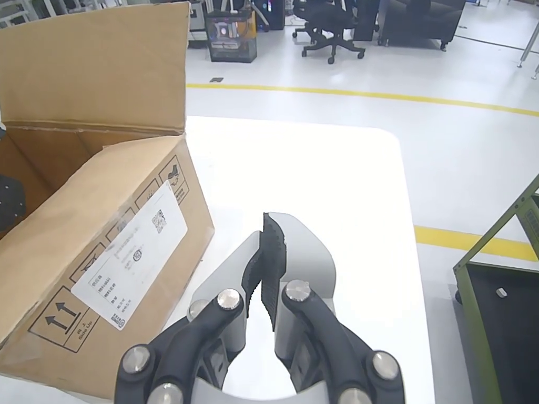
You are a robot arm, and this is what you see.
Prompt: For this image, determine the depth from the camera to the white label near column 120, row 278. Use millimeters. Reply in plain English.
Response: In this image, the depth of the white label near column 120, row 278 is roughly 220 millimeters.

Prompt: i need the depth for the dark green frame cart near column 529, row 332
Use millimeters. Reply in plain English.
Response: In this image, the depth of the dark green frame cart near column 529, row 332 is roughly 695 millimeters.

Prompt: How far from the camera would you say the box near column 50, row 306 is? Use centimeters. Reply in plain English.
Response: From the viewpoint of this photo, the box near column 50, row 306 is 16.5 centimeters away.

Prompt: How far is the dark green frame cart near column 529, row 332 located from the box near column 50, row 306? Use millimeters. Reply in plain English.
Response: The Euclidean distance from the dark green frame cart near column 529, row 332 to the box near column 50, row 306 measures 1114 millimeters.

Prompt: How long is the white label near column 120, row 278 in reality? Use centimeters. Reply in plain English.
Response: Measured end to end, the white label near column 120, row 278 is approximately 12.7 centimeters.

